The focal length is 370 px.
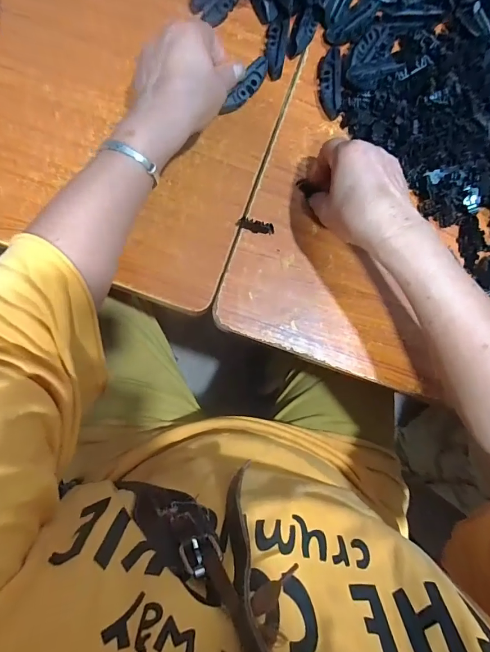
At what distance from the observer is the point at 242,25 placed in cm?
40.9

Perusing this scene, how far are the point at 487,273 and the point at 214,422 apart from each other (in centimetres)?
33.9

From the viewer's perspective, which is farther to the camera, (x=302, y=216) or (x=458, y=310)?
(x=302, y=216)

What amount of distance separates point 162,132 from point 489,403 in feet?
1.06

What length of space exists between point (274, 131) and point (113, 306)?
0.28m

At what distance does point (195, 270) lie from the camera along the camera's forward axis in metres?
0.37

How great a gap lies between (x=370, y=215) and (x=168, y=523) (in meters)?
0.27

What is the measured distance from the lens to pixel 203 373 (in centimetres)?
93.1

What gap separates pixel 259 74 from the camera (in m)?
0.39

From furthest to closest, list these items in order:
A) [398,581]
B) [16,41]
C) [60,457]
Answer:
[16,41] > [60,457] > [398,581]

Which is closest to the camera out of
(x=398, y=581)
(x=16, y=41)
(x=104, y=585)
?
(x=104, y=585)

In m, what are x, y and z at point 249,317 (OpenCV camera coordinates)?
(0.004, -0.008, 0.371)

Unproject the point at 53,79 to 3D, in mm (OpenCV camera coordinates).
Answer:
(-197, -254, 383)

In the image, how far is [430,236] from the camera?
0.29 m

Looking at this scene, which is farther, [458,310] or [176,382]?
[176,382]

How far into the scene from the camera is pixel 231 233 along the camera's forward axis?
0.38m

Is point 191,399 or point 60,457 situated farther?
point 191,399

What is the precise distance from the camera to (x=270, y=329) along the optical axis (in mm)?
372

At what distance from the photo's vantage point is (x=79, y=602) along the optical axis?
0.17 meters

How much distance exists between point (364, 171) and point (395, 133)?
0.13 metres

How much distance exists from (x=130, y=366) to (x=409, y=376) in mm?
331

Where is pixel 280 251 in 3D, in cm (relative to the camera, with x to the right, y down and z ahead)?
(3.6, -7.6, 38.0)

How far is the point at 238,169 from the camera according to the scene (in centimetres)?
38.7
